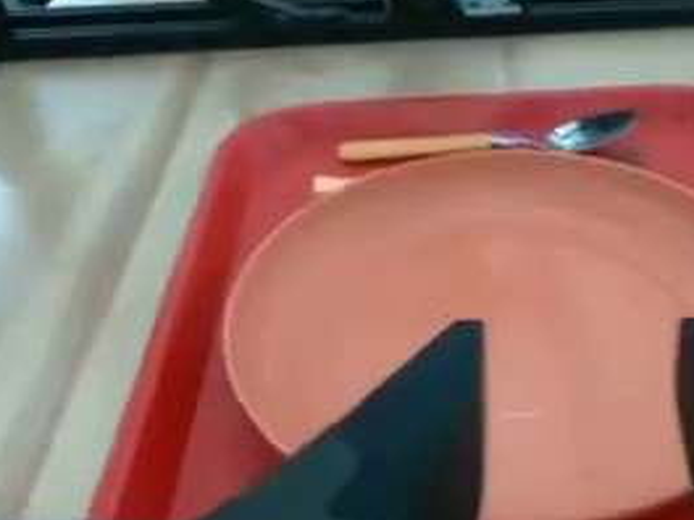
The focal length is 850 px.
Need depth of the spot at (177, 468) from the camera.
34.7 centimeters.
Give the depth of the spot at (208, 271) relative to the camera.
42.8 centimeters.
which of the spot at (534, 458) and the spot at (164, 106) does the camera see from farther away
The spot at (164, 106).
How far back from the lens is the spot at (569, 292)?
39.3 centimeters.
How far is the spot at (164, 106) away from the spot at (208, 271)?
23.6 centimeters.
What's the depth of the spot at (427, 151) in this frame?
51.4 centimeters.
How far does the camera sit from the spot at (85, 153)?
57.5 centimeters.
